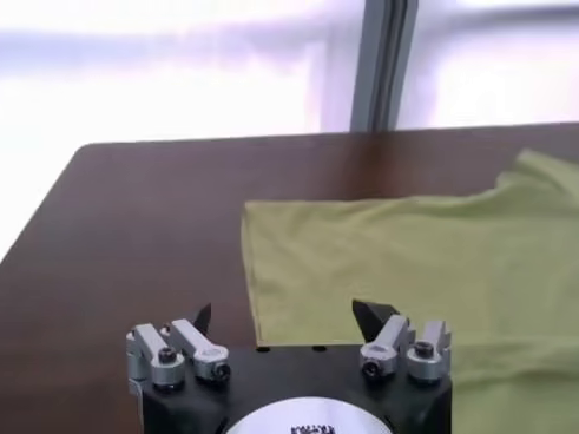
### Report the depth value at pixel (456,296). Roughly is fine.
16 inches

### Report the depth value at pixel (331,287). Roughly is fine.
16 inches

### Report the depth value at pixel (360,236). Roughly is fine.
18 inches

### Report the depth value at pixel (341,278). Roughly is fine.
16 inches

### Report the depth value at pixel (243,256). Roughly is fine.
17 inches

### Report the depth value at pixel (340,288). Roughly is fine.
16 inches

